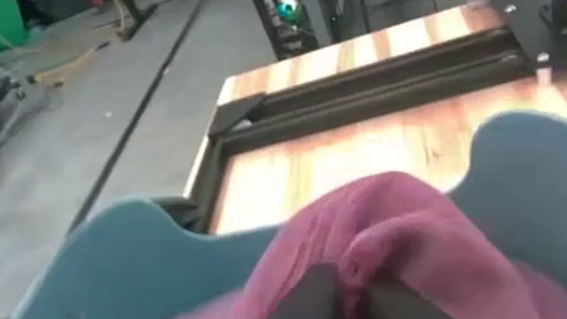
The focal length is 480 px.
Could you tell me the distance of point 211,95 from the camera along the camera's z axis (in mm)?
2670

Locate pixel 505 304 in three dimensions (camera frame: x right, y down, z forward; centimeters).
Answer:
(4.7, 3.1, 9.7)

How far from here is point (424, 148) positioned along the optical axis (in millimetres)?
405

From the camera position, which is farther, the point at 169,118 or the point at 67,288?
the point at 169,118

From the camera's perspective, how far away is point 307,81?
0.58 m

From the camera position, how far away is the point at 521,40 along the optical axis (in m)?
0.42

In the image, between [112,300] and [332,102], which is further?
[332,102]

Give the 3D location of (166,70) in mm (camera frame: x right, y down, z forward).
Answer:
(-765, -577, 3236)

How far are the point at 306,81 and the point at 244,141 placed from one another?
0.13 m

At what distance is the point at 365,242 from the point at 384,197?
1.8 centimetres

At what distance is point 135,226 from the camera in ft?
0.94

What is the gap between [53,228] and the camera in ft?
7.30

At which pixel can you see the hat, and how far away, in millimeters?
(349,262), 94 millimeters

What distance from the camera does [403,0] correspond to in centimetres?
230.2

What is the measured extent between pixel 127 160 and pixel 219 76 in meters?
0.74

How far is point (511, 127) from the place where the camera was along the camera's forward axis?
212 mm

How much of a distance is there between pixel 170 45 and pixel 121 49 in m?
0.61

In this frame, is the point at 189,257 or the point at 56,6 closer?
the point at 189,257
